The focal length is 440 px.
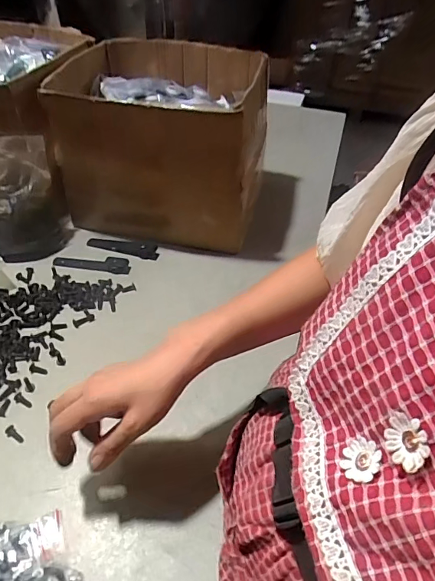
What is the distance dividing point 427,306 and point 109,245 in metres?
0.62

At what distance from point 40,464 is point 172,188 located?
1.437ft

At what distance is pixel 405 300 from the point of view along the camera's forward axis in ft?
0.81

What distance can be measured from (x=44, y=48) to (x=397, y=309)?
0.94m

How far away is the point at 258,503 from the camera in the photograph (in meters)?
0.35

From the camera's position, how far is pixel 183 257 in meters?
0.74

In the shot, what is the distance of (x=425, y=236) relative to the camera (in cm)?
25.3

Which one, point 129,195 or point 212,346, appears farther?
point 129,195

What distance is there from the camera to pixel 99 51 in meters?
0.82

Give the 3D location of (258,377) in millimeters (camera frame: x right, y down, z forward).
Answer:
(54, 114, 578)

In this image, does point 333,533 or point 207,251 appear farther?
point 207,251

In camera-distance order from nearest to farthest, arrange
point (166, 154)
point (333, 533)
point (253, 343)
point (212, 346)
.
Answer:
1. point (333, 533)
2. point (212, 346)
3. point (253, 343)
4. point (166, 154)

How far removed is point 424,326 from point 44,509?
0.42m

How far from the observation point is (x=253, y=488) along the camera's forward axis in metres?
0.36

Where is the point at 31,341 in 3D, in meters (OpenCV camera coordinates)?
(-0.257, 0.070, 0.612)

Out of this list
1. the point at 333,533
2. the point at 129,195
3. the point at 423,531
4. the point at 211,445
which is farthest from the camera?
the point at 129,195

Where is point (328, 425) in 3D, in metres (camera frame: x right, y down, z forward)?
(0.072, 0.087, 0.286)

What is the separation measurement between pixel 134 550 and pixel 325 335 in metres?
0.31

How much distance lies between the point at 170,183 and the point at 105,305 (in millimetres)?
218

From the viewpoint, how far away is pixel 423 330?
0.758 feet

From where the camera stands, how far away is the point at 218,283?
0.71m

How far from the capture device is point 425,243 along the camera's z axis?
9.88 inches
